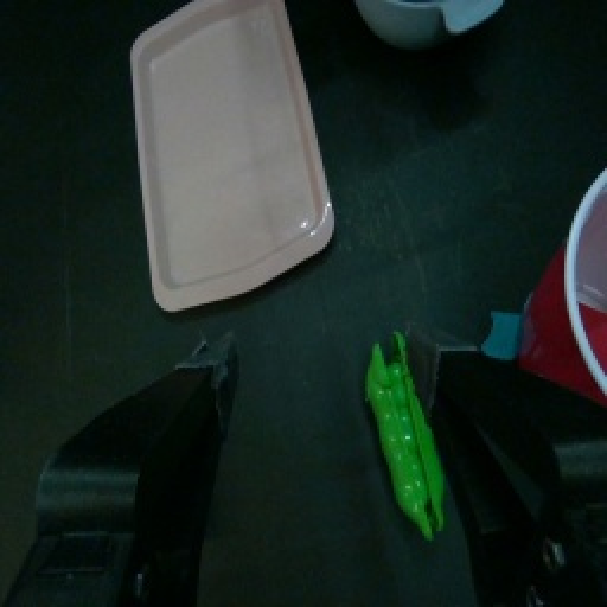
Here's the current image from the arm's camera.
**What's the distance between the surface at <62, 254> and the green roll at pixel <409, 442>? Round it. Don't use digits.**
thirty centimetres

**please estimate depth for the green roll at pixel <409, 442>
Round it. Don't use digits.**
twenty-two centimetres

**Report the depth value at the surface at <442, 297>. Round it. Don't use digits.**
twenty-five centimetres

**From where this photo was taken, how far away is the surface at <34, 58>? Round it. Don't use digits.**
thirty-eight centimetres

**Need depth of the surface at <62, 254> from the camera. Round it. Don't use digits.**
thirty-one centimetres

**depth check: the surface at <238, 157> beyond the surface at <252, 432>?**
yes

